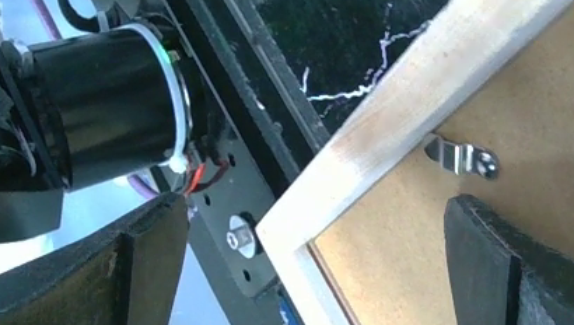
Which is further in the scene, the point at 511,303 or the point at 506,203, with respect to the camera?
the point at 506,203

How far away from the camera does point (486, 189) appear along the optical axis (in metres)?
0.14

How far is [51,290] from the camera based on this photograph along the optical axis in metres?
0.09

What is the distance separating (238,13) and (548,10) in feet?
0.46

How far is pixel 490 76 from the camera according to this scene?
0.13 meters

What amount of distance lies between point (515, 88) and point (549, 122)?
0.01m

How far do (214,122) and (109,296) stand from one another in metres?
0.16

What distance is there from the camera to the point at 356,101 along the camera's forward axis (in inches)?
7.39

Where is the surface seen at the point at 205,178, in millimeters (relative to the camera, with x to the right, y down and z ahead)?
(-37, 7, 283)

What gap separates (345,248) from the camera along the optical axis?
7.81 inches

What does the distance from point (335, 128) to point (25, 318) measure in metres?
0.14

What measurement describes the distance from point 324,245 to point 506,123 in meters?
0.09

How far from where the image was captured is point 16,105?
229mm

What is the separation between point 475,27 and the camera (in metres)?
0.12

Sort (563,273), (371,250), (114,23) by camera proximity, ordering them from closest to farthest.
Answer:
1. (563,273)
2. (371,250)
3. (114,23)

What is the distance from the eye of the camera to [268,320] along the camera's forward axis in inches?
11.26

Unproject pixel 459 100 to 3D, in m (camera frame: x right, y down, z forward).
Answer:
(0.040, -0.014, 0.136)

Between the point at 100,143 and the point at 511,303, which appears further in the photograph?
the point at 100,143

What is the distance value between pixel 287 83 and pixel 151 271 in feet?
0.35

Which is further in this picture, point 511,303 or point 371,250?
point 371,250

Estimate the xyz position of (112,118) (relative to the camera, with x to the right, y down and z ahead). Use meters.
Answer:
(-0.067, -0.017, 0.241)

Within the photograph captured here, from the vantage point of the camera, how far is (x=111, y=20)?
11.55 inches

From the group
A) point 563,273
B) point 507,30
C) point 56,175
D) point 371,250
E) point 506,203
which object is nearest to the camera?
point 563,273
